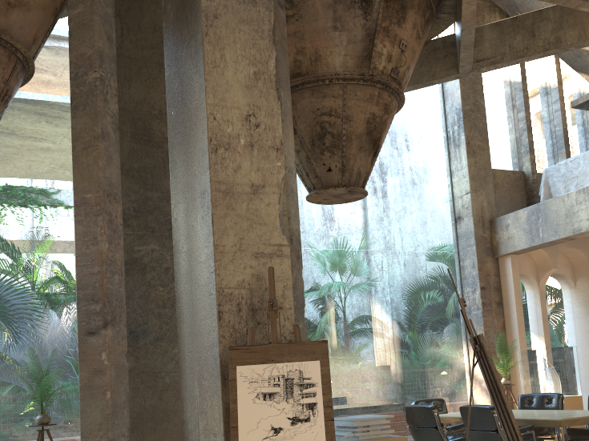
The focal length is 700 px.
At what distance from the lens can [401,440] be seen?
5970mm

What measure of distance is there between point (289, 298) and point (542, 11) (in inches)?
282

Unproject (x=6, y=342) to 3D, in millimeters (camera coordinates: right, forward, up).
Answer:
(-15042, 36406, -6390)

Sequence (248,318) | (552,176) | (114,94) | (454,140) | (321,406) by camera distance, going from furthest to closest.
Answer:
(454,140) → (552,176) → (114,94) → (248,318) → (321,406)

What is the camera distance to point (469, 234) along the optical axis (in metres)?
13.1

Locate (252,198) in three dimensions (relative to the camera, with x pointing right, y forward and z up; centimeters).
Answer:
(-33, 547, 16)

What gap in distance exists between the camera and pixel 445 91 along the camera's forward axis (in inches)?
554

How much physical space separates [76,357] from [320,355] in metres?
36.4

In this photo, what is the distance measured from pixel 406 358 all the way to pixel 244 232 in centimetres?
5066

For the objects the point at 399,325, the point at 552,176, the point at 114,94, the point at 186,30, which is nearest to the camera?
the point at 186,30

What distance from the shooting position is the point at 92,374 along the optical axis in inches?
241

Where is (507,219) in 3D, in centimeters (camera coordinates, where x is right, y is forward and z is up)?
(387, 1282, 1)

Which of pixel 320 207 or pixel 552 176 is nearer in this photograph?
pixel 552 176

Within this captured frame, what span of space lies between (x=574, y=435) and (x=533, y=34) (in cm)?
573

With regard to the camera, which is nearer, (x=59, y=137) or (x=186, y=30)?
(x=186, y=30)

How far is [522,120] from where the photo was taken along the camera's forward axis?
14174 mm

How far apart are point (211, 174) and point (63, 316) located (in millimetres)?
37158

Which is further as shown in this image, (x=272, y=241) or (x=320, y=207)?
(x=320, y=207)

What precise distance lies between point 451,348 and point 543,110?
18269mm

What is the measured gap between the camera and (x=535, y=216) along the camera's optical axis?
12.2 m

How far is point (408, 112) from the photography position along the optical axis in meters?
59.0

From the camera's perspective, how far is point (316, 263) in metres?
53.2

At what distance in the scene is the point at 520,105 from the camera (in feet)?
46.7
